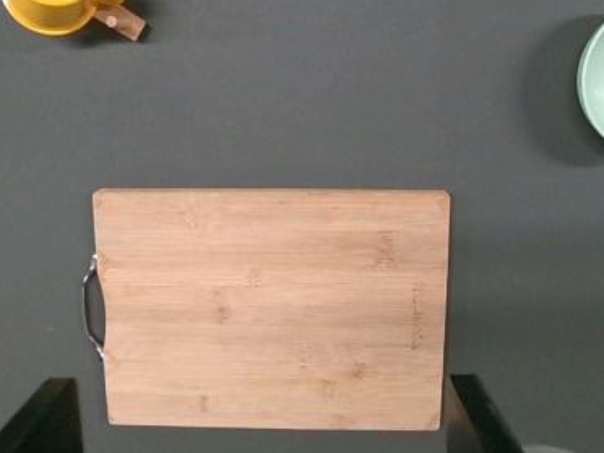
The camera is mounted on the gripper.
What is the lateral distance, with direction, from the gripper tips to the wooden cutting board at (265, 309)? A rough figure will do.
0.03m left

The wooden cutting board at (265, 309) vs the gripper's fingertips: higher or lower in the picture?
Higher

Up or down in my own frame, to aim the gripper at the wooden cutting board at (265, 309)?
Down

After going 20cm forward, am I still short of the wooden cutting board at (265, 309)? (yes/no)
Yes

